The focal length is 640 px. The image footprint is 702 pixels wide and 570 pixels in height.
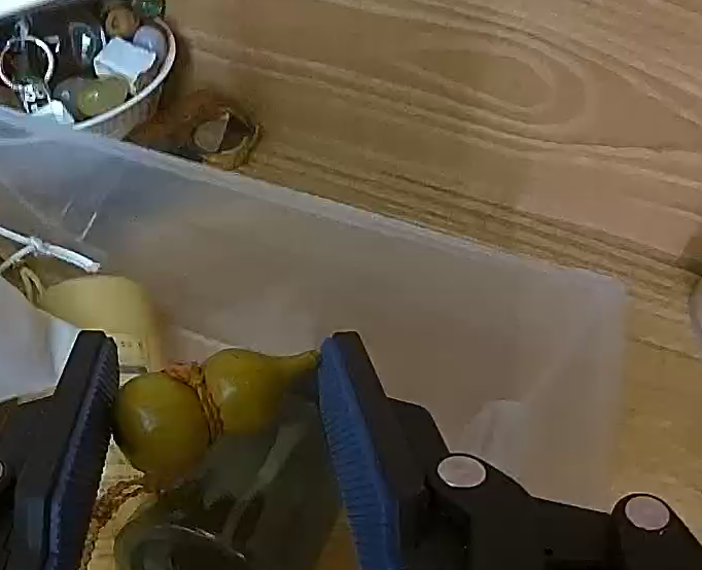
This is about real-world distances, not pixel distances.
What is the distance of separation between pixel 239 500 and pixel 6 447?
0.054 m

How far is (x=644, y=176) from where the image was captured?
0.248 m

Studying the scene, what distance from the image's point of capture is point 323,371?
119mm

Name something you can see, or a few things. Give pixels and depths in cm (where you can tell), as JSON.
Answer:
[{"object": "small yellow-green gourd", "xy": [204, 403], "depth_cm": 11.1}, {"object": "clear plastic bin", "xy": [327, 254]}, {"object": "dark green bottle", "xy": [224, 532], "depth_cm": 11.7}]

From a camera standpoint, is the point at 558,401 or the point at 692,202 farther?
the point at 692,202

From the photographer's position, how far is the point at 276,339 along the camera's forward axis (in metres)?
0.203

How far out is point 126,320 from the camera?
0.596 feet

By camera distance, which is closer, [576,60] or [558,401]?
[558,401]

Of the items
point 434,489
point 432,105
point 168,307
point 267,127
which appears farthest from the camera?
point 267,127

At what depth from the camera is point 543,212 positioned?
10.85 inches

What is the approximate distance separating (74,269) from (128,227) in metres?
0.035

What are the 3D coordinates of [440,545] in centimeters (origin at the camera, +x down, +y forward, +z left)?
(3.4, 7.7, -1.3)

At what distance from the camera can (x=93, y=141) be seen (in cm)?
16.3

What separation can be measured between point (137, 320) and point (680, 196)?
22.3 centimetres

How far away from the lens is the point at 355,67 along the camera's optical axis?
251 millimetres

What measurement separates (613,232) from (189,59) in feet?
0.680

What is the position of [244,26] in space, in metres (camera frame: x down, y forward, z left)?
(-0.109, 0.250, 0.043)

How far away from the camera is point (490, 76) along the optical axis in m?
0.238
